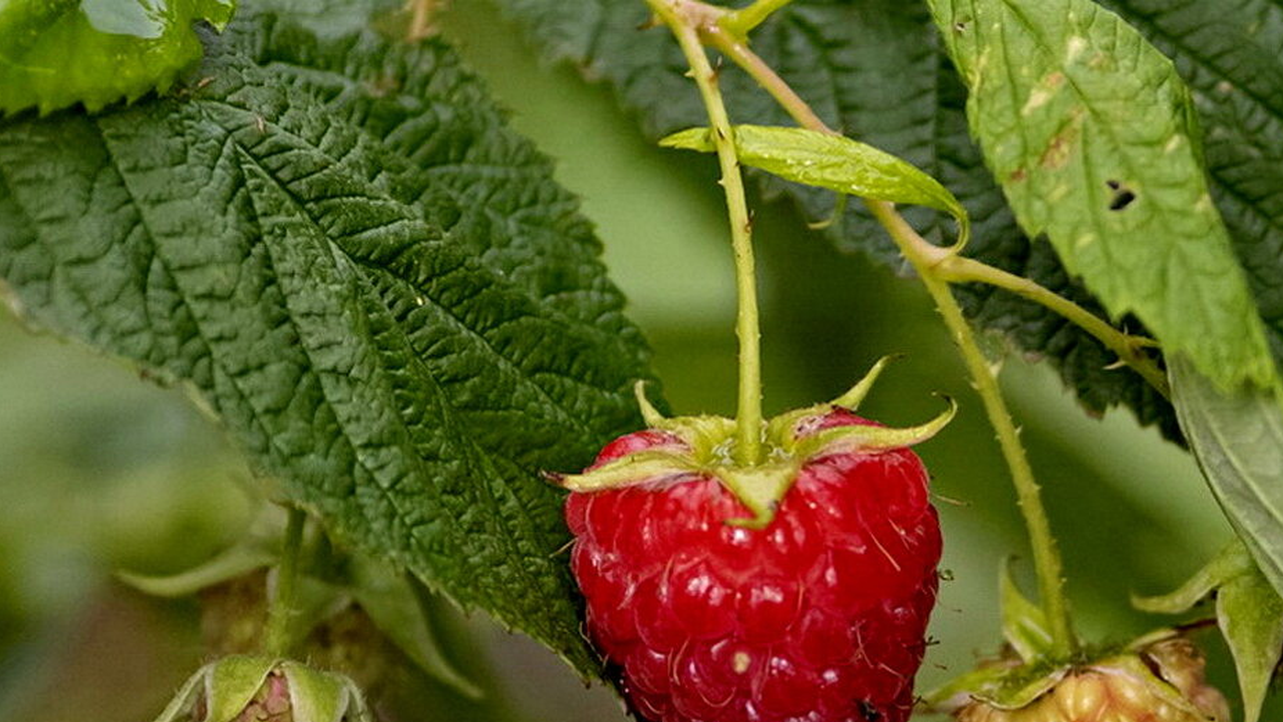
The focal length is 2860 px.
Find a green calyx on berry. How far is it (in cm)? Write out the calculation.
Position in the image: (771, 458)
Opposite edges: (556, 477), (951, 417)
Span in the image = sqrt((951 - 556)**2 + (477 - 417)**2) = 400 px
Real span ~ 2.0 cm
Depth = focal length * real span / span in the image = 2860 * 2.0 / 400 = 14.3 cm
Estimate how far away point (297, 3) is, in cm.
15.7
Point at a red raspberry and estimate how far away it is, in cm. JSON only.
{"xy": [764, 607], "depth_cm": 14.0}
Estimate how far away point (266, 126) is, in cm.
14.6
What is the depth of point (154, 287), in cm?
13.9
